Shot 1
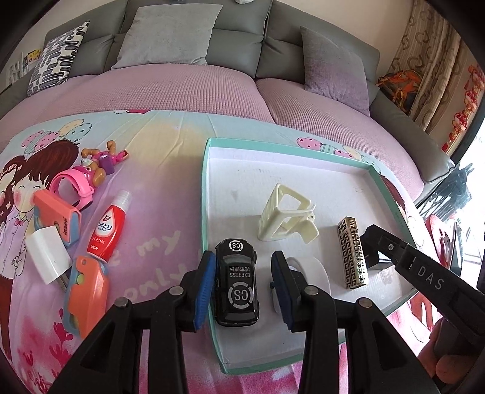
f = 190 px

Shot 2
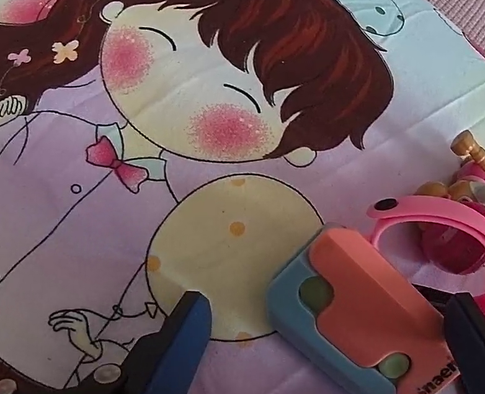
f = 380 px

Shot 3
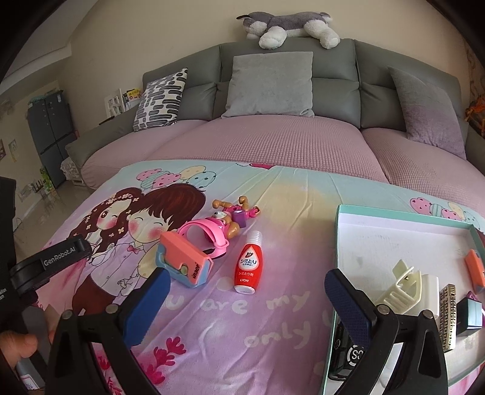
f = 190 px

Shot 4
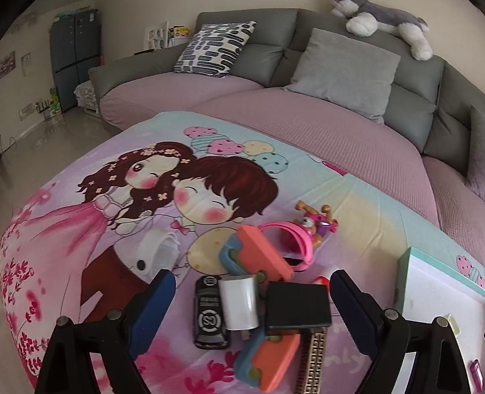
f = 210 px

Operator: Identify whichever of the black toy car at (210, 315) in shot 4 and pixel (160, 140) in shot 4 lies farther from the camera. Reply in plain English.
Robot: I'd go with pixel (160, 140) in shot 4.
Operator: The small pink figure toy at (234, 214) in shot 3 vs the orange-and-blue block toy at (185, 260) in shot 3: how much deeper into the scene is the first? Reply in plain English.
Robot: I'd say 4.7 cm.
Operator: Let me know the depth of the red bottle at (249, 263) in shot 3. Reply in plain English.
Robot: Roughly 18.7 cm from the viewpoint.
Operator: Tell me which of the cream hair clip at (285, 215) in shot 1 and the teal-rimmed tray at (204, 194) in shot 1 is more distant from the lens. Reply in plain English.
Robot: It's the teal-rimmed tray.
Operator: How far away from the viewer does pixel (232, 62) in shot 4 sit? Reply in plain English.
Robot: It's 87.9 cm away.
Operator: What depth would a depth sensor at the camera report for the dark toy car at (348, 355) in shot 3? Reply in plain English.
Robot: I'd estimate 9.3 cm.
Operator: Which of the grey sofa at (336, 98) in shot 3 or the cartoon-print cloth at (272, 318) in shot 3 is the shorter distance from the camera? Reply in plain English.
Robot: Pretty sure it's the cartoon-print cloth.
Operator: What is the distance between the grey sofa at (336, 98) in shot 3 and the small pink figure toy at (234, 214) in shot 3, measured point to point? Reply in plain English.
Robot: About 80.6 cm.
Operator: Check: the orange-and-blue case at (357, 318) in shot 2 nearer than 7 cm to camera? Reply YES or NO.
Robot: NO
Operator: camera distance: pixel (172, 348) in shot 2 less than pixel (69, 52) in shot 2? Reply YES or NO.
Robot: YES
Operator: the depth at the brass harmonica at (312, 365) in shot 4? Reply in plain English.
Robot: About 11.9 cm from the camera.
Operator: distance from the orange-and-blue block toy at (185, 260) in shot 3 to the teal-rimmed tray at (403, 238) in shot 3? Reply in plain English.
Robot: 27.7 cm or so.
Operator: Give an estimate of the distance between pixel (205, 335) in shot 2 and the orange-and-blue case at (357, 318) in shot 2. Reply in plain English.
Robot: Around 4.7 cm, point to point.
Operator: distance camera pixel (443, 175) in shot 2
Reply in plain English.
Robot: Pixel (443, 175) in shot 2 sits about 16.7 cm away.
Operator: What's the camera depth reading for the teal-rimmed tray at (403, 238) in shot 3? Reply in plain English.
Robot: The camera is 18.5 cm from the teal-rimmed tray at (403, 238) in shot 3.
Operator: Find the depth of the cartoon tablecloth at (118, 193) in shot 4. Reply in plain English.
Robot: 27.1 cm or so.
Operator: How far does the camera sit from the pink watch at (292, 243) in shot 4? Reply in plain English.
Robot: About 20.3 cm.
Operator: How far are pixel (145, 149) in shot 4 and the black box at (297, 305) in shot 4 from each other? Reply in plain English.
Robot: Roughly 34.6 cm.
